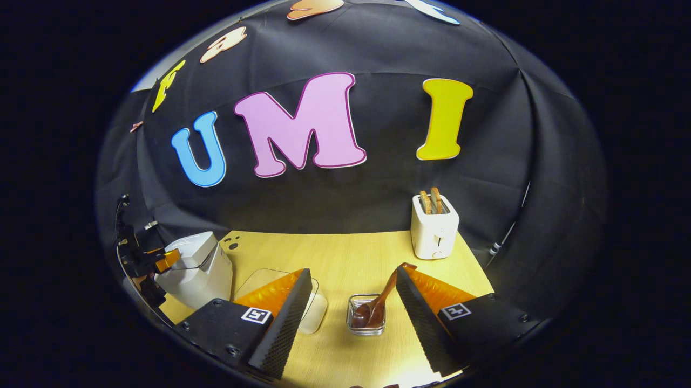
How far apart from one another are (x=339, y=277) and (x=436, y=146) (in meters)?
0.540

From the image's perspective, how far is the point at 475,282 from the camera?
0.337 m

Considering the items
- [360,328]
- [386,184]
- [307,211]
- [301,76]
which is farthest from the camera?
[307,211]

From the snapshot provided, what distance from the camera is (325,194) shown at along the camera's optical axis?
1.871ft

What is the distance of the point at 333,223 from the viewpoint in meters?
0.661

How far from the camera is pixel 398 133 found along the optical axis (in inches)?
17.25

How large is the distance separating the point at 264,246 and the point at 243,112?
0.594 meters

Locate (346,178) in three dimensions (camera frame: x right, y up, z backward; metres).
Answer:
(0.001, 0.073, -0.530)

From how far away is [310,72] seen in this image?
0.333 m

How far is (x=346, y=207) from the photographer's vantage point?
0.607 metres

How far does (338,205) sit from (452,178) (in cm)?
42.6

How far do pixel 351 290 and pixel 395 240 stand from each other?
279 mm

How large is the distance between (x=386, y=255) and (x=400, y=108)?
51.2 cm

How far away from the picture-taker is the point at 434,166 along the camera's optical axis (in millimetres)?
507

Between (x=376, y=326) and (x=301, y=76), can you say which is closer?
(x=376, y=326)

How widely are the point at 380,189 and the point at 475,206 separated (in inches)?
15.43

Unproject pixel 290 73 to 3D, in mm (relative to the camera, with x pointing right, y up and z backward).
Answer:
(-149, 389, -331)

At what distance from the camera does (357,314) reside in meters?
0.271

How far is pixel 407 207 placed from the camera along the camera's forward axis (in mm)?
605

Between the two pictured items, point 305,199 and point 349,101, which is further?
point 305,199

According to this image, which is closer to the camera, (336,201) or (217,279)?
(217,279)

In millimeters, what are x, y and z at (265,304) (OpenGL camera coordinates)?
(-51, -76, -83)

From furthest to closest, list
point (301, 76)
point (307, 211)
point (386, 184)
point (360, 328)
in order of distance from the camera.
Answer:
point (307, 211)
point (386, 184)
point (301, 76)
point (360, 328)
